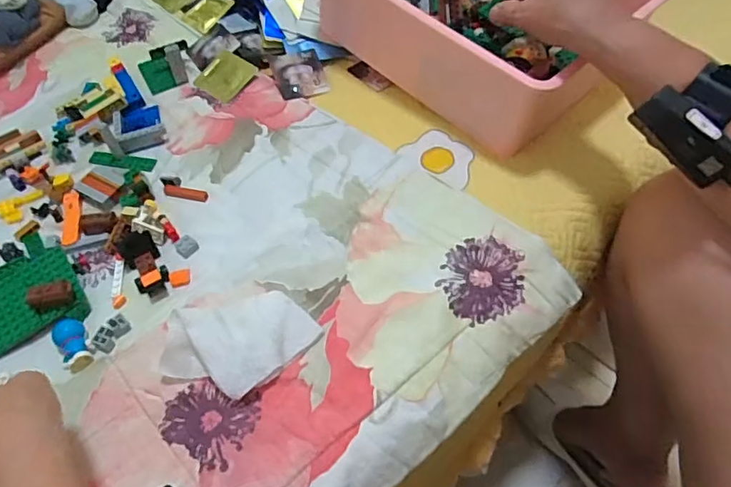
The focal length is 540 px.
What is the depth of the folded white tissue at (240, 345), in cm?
42.1
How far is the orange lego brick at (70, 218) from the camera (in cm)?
54.6
